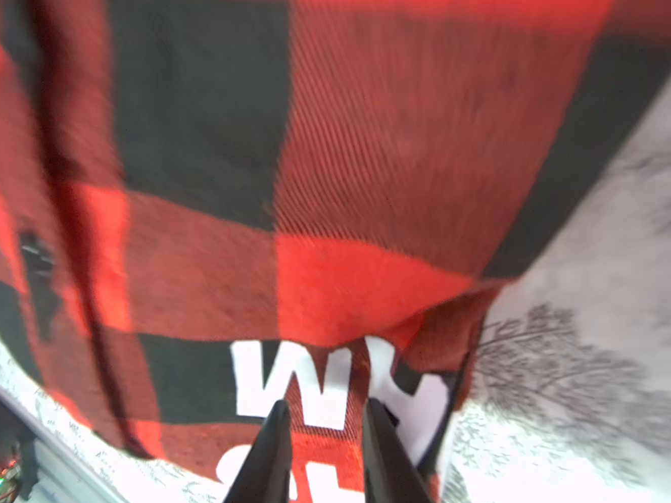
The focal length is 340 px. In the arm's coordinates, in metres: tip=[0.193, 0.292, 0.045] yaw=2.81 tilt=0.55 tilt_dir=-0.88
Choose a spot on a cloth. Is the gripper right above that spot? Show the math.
Cloth: pixel (252, 140)
Going straight down, the gripper lands at: (338, 399)
Gap right in the image ≈ -0.007 m
Gap up in the image ≈ 0.070 m
Image right, in the arm's axes = (cos(yaw), sin(yaw)) = (cos(2.81), sin(2.81)) = (-0.946, 0.326)
Image up, in the arm's axes = (-sin(yaw), cos(yaw)) = (-0.326, -0.946)
Move = gap right · image right + gap up · image up = -0.007 · (-0.946, 0.326) + 0.070 · (-0.326, -0.946) = (-0.016, -0.069) m
New position = tip + move = (0.193, 0.292) + (-0.016, -0.069) = (0.177, 0.223) m
Distance to move = √((-0.016)² + (-0.069)²) = 0.071 m
Lined up (within 0.02 m)? 0.071 ≥ 0.02, so no
